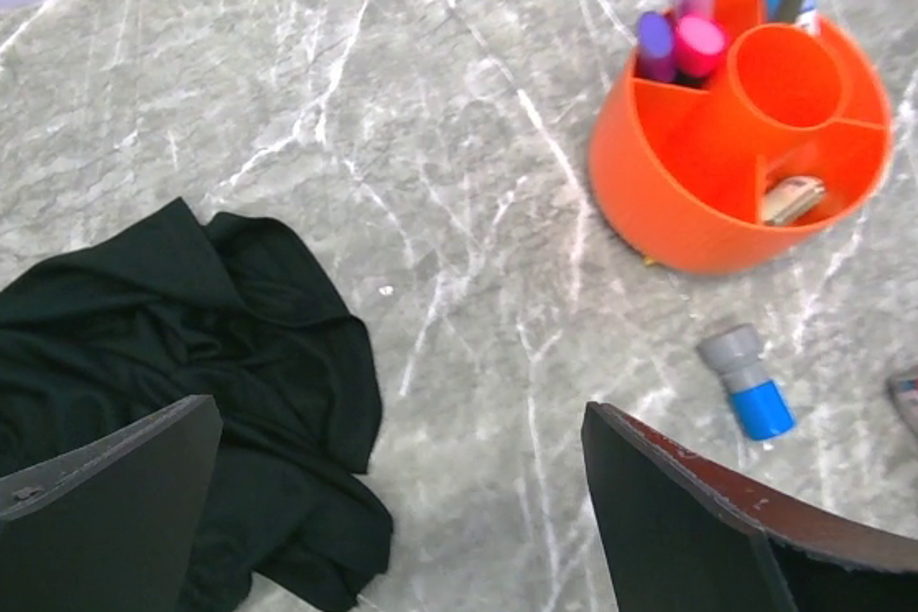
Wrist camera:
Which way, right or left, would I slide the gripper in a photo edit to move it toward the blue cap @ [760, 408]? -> Right
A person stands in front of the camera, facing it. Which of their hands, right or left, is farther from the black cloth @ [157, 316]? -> Left
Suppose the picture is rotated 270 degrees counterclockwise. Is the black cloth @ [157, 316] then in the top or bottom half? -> Top
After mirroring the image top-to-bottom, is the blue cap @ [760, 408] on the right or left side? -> Right
